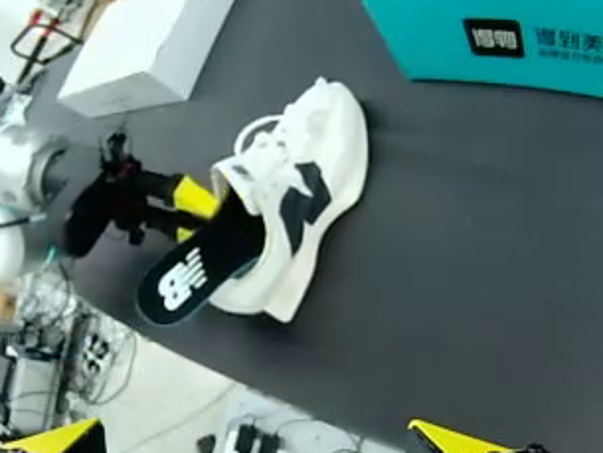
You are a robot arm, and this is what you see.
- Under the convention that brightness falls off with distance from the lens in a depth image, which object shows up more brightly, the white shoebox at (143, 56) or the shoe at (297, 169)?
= the shoe
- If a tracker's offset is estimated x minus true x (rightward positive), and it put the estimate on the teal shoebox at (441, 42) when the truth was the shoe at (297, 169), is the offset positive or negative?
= positive
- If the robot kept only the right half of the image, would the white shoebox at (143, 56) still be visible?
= no
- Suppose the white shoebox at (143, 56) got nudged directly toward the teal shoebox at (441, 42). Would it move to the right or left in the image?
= right
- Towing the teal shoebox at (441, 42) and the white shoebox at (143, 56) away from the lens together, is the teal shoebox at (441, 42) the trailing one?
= yes
